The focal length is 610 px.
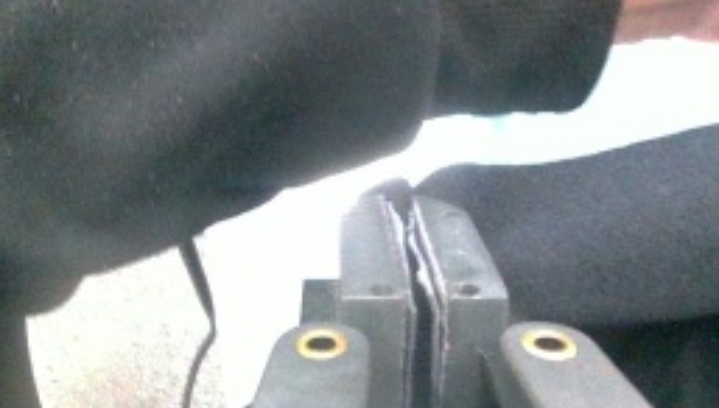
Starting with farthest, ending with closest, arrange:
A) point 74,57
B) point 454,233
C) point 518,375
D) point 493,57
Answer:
point 493,57
point 74,57
point 454,233
point 518,375

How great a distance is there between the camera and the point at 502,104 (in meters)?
0.166

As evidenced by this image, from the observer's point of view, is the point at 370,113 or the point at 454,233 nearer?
the point at 454,233

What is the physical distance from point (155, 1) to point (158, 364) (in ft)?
3.353

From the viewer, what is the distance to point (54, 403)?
1004mm

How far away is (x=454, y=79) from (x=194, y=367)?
3.221ft

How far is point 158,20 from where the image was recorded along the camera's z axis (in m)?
0.131

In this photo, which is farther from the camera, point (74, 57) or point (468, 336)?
point (74, 57)

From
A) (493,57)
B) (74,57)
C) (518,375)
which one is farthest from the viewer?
(493,57)

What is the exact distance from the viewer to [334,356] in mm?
71

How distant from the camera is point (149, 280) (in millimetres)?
1189

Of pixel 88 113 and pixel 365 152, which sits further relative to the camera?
pixel 365 152

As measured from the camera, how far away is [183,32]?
0.133m

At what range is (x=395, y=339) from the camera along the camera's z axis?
8.2 centimetres

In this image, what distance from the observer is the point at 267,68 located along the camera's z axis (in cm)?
13.3

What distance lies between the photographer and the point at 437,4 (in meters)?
0.141

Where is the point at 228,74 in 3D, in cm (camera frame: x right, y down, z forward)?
(-2.9, -2.8, 13.2)

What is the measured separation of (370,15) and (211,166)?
5.1 cm

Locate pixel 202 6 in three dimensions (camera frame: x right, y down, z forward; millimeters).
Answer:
(-35, -44, 133)

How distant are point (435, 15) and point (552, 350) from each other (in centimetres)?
8.9

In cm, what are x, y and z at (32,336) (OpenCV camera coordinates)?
(-61.1, 24.8, 110.8)

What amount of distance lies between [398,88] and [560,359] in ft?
0.291

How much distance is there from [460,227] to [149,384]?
1035 mm
